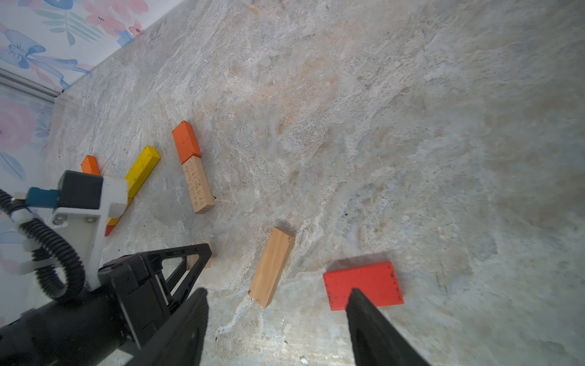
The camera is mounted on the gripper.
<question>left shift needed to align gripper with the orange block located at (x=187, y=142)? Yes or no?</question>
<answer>Yes.</answer>
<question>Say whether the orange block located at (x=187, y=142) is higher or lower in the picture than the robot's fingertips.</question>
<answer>Higher.</answer>
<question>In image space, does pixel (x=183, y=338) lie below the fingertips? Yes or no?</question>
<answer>Yes.</answer>
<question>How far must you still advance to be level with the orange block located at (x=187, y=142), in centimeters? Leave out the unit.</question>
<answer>23.3</answer>
